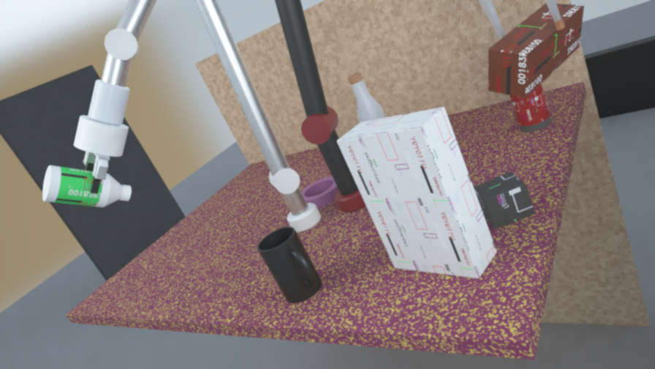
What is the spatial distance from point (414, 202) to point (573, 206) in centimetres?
81.2

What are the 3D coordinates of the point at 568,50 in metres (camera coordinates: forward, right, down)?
(0.796, 0.406, -0.225)

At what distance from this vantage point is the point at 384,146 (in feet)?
1.987

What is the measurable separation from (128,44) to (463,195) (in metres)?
0.617

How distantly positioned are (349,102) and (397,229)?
31.05 inches

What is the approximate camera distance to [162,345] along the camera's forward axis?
2.380 m

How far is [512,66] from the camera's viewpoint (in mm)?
719

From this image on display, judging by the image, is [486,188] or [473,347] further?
[486,188]

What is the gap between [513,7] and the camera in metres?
1.066

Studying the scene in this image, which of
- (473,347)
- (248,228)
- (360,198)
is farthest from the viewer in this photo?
(248,228)

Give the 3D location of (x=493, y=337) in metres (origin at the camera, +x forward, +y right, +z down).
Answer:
(0.528, 0.186, 0.171)

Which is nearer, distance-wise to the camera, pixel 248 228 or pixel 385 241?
pixel 385 241

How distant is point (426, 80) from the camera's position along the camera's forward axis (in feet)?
4.112

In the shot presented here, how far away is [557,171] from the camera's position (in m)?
0.780

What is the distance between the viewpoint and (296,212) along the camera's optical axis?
3.282ft

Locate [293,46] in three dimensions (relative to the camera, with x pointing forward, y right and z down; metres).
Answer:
(0.869, -0.063, -0.254)

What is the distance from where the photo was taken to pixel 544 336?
1432 millimetres

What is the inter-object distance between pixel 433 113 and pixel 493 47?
234 mm

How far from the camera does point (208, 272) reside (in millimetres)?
1027

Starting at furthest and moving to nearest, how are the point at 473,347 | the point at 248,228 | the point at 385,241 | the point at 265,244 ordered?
the point at 248,228 > the point at 265,244 > the point at 385,241 > the point at 473,347

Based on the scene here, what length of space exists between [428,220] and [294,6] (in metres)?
0.465

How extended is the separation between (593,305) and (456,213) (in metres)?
1.028
